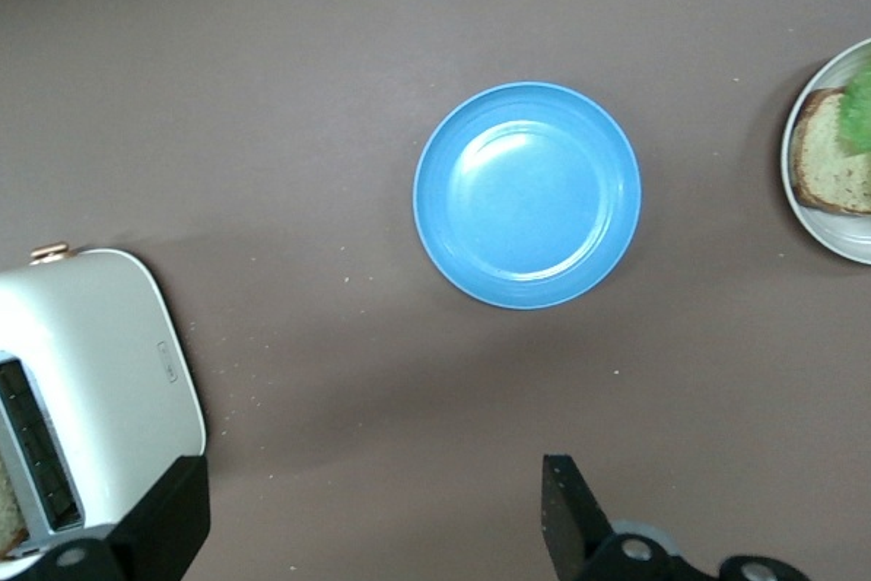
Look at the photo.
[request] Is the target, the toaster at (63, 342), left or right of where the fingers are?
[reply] Left.
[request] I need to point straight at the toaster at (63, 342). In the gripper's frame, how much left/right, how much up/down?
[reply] Left 23.6 centimetres, down 2.1 centimetres.
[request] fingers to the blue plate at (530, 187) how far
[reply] 38.3 centimetres.
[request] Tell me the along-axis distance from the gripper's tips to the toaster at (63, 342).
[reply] 22.9 centimetres.
